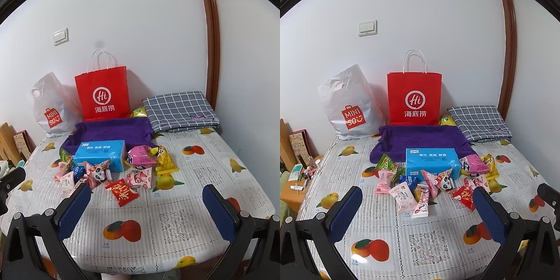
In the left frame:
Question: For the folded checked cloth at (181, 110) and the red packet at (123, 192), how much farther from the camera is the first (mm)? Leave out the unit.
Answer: 318

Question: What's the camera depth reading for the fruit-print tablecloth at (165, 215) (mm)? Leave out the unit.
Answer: 256

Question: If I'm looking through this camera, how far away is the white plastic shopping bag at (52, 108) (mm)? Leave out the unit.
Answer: 509

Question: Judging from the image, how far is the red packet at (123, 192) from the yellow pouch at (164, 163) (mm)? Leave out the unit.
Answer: 137

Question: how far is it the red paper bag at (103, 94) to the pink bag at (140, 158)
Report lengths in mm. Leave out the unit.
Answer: 360

